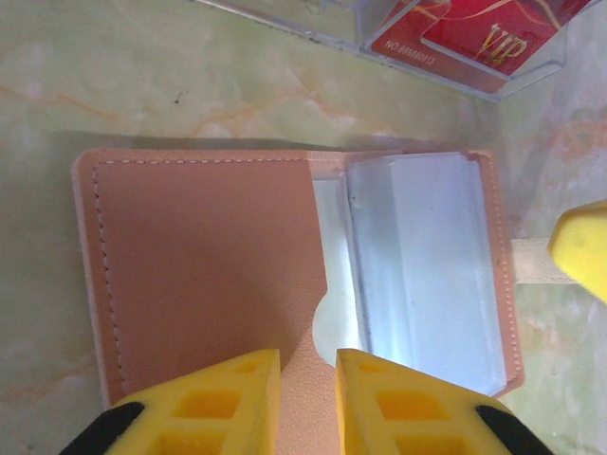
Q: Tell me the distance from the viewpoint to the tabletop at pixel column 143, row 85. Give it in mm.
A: That's 88mm.
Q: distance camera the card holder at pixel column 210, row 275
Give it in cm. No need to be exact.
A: The camera is 9cm from the card holder at pixel column 210, row 275.
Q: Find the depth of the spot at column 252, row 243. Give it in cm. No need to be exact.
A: Its depth is about 10cm.
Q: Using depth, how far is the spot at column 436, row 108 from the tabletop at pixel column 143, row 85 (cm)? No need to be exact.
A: About 12cm.
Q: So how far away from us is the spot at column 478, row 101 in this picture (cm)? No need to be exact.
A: I'd say 18cm.
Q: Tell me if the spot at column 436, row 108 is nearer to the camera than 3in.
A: no
